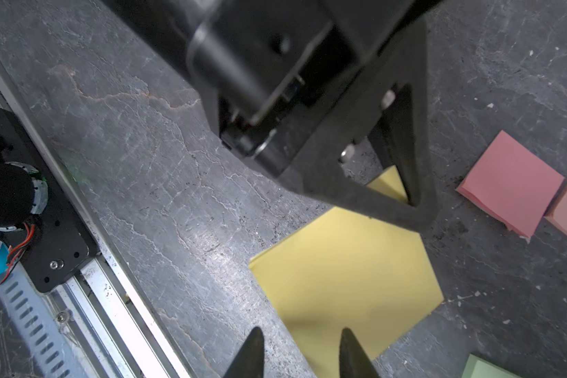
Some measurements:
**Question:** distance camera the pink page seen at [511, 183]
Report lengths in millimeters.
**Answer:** Looks like 236 mm.

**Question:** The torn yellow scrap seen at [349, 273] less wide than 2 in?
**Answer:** No.

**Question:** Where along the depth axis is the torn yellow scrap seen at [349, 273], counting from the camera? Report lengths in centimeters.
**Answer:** Estimated at 10 cm.

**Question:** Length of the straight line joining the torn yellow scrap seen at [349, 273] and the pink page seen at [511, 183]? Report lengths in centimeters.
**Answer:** Best guess: 24 cm.

